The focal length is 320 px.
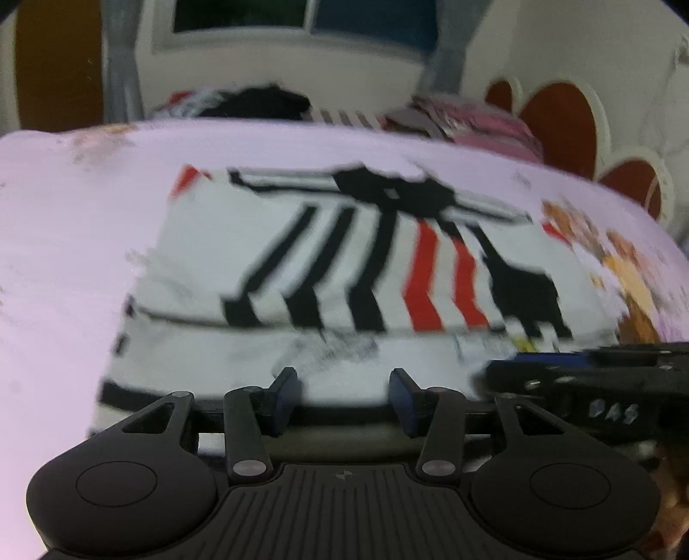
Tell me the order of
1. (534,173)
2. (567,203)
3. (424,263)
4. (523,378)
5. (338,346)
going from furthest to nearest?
(534,173) → (567,203) → (424,263) → (338,346) → (523,378)

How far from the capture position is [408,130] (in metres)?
1.169

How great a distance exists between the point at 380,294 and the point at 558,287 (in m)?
0.195

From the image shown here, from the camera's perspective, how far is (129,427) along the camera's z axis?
0.070 metres

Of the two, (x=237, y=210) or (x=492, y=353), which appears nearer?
(x=492, y=353)

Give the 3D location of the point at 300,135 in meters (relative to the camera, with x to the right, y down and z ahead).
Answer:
(-0.070, -0.249, 0.451)

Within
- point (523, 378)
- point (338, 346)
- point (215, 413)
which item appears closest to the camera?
point (215, 413)

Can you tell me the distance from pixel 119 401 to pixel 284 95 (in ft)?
4.392

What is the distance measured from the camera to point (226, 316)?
19.6 cm

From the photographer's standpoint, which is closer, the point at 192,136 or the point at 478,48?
the point at 192,136

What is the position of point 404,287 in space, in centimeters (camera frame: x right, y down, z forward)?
(4.1, -0.7, 22.6)

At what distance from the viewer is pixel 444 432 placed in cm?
7.5

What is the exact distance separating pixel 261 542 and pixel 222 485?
2.1cm

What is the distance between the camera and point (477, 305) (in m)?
0.231

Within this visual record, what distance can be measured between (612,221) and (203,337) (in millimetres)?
735

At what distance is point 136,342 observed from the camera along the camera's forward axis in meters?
0.174

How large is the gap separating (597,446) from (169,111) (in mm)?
1424

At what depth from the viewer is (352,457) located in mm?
154

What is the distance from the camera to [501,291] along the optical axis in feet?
0.821

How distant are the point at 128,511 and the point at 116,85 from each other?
6.598ft

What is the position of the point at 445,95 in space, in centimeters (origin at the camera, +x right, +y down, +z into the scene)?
(41.6, -84.4, 111.0)

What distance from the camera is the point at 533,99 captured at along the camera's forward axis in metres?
1.189

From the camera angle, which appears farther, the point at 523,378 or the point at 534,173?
the point at 534,173
